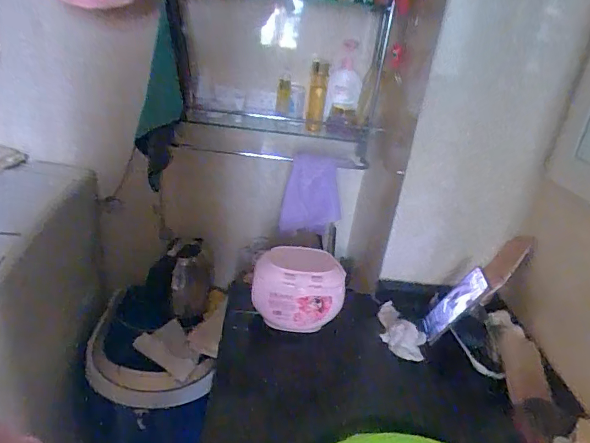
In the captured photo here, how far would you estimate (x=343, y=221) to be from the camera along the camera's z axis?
40.52 inches

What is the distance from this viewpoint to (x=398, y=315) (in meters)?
0.905

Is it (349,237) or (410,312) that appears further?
(349,237)

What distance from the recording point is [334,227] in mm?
1033

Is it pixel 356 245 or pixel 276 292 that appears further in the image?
pixel 356 245

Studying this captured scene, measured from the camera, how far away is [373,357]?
0.877m

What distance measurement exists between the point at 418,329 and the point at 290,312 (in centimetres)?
25.7

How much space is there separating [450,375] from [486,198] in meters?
0.390

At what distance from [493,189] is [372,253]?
1.011ft

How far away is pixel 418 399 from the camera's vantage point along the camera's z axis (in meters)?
0.840

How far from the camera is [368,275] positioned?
1160 mm

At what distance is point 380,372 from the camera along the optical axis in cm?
87.0

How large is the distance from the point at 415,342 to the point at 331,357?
0.542ft

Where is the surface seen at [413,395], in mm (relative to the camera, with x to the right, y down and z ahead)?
(226, 332, 848)

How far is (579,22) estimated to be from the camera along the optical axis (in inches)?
27.73

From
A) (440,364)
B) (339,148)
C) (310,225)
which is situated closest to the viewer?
(339,148)

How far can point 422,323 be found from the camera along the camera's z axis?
86.1 cm

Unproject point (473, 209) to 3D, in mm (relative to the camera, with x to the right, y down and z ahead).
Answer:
(406, -28, 1012)

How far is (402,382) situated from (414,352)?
6.6 cm

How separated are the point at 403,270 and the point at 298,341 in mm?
375

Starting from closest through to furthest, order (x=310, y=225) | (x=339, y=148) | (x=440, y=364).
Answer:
(x=339, y=148) < (x=440, y=364) < (x=310, y=225)

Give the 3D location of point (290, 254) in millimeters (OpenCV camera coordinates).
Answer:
(-7, 61, 809)
